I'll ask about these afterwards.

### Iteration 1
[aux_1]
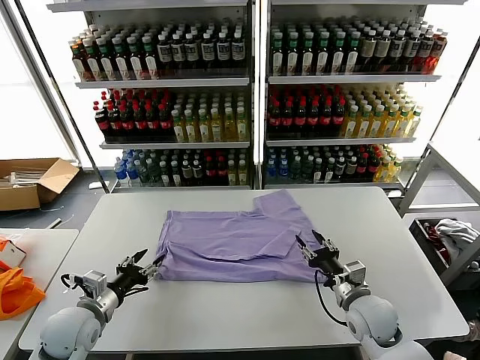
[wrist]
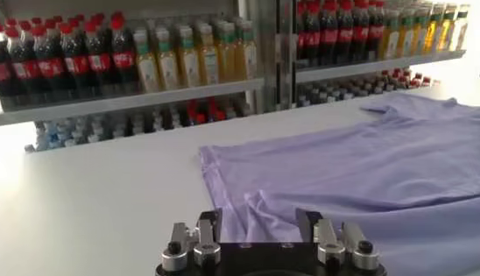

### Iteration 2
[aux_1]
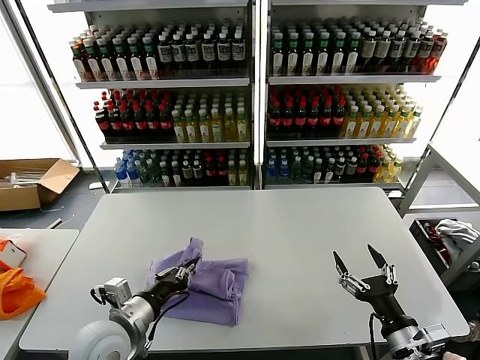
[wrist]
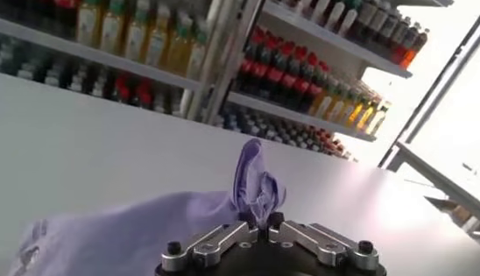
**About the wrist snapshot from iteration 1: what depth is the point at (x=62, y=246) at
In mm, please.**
287 mm

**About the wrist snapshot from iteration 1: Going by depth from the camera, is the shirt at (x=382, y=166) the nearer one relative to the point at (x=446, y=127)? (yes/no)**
yes

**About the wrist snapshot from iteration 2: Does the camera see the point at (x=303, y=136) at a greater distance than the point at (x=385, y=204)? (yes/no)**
yes

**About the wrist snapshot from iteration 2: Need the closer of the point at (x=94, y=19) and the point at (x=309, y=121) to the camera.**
the point at (x=94, y=19)

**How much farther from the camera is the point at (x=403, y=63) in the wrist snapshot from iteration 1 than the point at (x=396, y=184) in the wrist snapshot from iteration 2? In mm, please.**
463 mm

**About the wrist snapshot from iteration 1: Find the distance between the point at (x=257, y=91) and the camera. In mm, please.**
1159 mm

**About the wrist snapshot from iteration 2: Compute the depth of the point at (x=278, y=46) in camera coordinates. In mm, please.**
1203 mm

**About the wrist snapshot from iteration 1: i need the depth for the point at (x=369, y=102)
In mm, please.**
595 mm

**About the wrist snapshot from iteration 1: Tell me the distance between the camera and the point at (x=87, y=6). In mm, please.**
1132 mm

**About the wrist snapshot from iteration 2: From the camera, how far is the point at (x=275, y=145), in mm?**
667 mm

